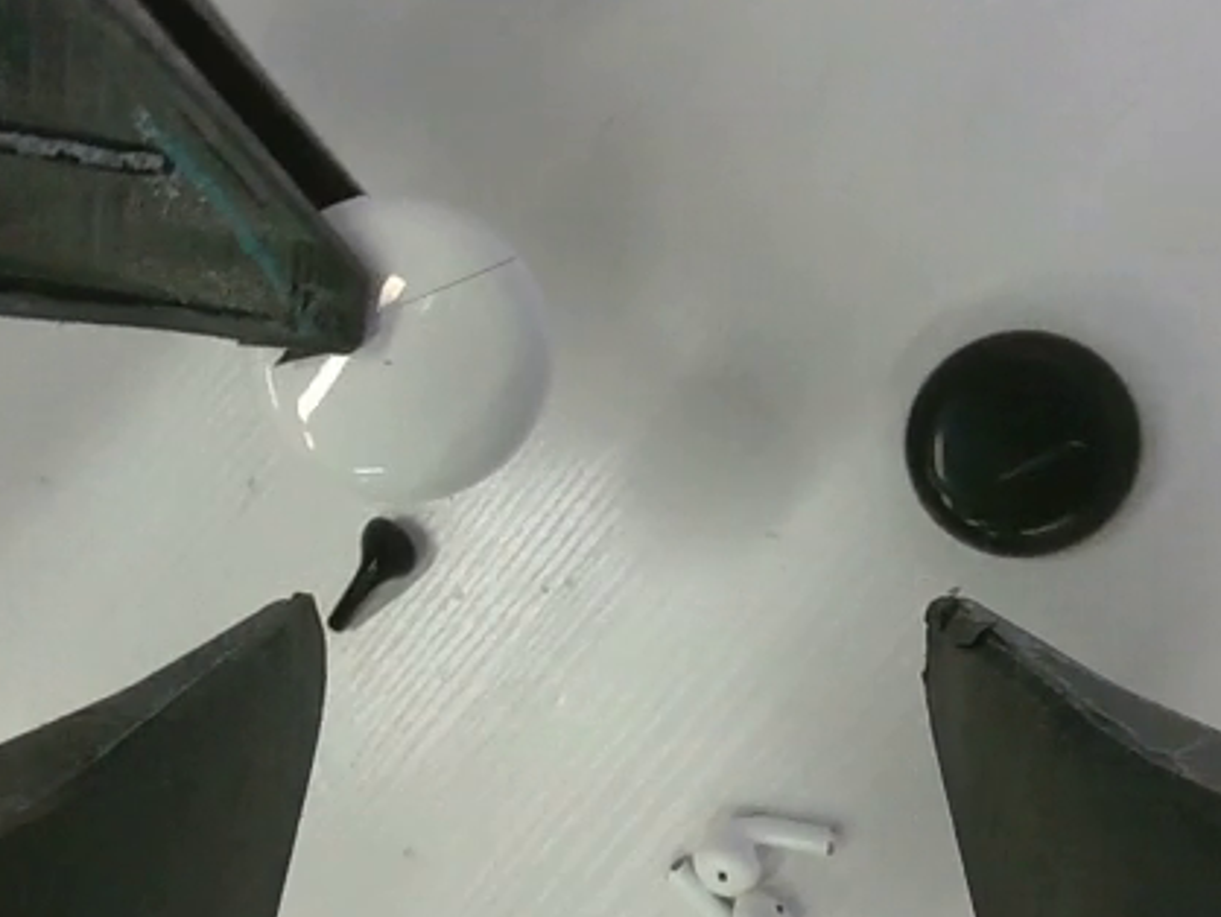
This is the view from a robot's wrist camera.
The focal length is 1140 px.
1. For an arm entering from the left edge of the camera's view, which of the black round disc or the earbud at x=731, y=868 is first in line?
the earbud
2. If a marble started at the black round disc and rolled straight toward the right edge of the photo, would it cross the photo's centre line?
no
